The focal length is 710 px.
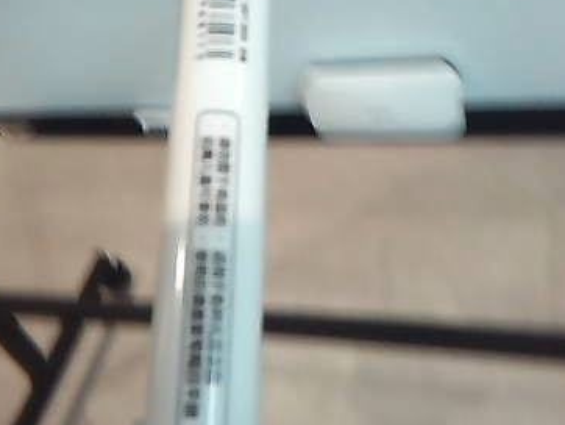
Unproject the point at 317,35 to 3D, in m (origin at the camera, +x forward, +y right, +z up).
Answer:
(0.581, 0.029, 0.147)

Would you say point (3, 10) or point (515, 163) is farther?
point (515, 163)

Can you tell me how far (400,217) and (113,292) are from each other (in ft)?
1.980

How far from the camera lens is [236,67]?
0.358ft

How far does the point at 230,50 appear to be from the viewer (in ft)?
0.361

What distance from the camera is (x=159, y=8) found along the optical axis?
23.63 inches

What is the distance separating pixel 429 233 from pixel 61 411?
2.527 feet

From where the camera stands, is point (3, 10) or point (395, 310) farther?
point (395, 310)

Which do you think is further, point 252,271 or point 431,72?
point 431,72

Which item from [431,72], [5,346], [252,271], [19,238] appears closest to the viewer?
[252,271]

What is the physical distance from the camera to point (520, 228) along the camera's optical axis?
4.412ft

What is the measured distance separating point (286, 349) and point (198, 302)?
1224 millimetres

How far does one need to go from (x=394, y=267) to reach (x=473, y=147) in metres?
0.343

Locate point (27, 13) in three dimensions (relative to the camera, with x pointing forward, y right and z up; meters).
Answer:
(0.641, -0.235, 0.183)

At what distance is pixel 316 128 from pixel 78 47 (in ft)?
0.780

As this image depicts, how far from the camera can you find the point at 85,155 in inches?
71.71

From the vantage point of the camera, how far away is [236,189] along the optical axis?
0.103 meters

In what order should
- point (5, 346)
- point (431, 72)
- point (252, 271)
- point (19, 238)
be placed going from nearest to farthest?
point (252, 271), point (431, 72), point (5, 346), point (19, 238)

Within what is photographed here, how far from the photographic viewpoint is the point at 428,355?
1.224 metres

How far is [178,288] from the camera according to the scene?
0.098 m

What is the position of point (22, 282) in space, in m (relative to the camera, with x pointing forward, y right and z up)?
(1.576, -0.576, -0.153)

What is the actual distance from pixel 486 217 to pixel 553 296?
20.7cm

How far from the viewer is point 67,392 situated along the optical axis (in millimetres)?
1356
